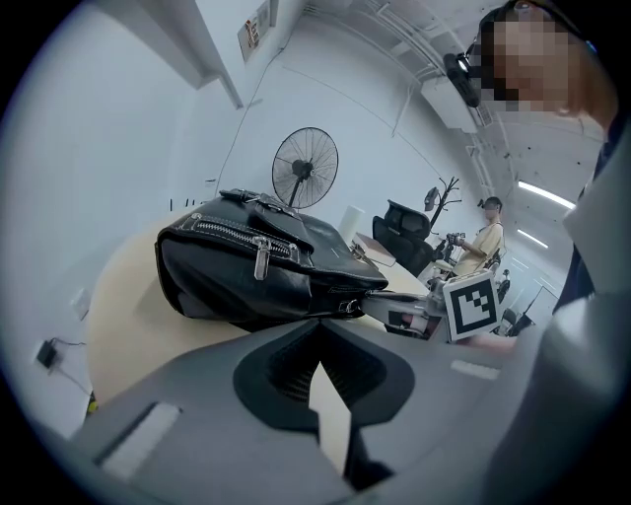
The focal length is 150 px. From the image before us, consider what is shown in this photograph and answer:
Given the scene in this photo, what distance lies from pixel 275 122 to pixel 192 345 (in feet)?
5.772

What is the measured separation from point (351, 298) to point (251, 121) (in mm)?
1737

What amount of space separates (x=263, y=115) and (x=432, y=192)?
1914 millimetres

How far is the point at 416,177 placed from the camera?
193.4 cm

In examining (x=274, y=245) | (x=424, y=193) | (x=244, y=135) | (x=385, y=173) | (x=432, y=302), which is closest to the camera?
(x=274, y=245)

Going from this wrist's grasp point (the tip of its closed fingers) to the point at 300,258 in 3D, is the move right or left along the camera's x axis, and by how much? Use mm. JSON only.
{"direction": "left", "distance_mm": 26}

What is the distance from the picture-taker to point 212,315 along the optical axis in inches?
5.24

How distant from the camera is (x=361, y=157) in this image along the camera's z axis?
1.611 metres

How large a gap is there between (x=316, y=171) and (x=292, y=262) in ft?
4.602

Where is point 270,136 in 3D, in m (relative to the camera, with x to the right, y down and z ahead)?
(-0.468, -1.108, 1.247)

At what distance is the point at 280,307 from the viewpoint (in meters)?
0.137

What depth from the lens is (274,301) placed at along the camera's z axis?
5.20 inches

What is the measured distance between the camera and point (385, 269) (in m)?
0.561

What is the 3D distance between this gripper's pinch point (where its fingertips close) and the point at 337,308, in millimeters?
109

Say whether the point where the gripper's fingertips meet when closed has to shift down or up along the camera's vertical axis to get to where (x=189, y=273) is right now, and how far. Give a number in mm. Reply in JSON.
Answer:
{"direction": "up", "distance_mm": 30}

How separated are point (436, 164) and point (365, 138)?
149.7cm

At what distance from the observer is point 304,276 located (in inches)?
5.80

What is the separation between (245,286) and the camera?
12.3 cm

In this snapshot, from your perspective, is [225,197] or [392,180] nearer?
[225,197]

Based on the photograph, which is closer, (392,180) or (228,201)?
(228,201)

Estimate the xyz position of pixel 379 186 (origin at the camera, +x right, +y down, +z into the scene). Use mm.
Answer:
(827, -818, 1840)

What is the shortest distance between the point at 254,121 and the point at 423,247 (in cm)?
176.4

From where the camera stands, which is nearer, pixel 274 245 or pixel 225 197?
pixel 274 245

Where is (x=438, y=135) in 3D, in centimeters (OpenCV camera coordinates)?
(199.9, -186.0, 169.8)

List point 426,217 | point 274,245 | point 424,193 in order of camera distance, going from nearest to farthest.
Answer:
point 274,245, point 426,217, point 424,193

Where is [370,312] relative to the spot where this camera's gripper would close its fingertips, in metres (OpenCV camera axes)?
(0.072, 0.045, 0.100)

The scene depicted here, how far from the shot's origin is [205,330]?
138 millimetres
